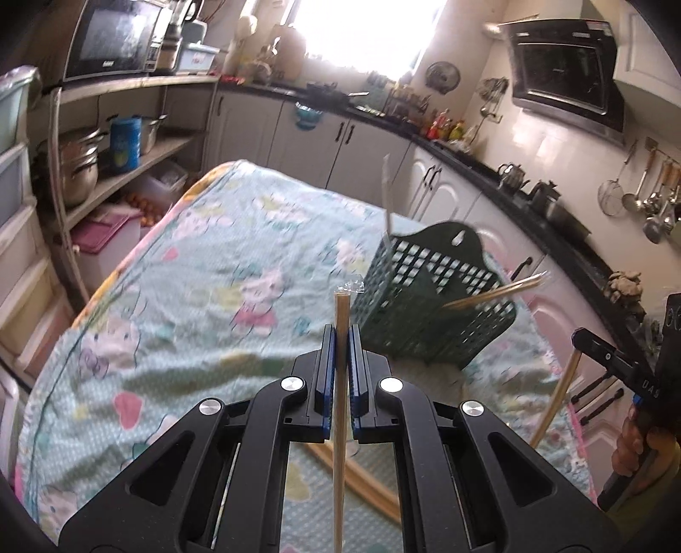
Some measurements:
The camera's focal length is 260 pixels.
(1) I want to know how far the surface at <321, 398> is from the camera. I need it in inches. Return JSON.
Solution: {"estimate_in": 2.9}
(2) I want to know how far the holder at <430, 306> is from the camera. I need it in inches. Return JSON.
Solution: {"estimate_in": 9.7}
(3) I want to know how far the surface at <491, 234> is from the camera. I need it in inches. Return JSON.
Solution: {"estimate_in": 30.4}
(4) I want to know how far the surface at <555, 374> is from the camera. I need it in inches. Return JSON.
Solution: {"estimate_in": 13.4}
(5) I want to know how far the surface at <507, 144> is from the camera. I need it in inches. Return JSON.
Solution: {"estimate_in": 51.7}
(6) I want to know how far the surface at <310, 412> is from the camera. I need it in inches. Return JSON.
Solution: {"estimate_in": 2.7}
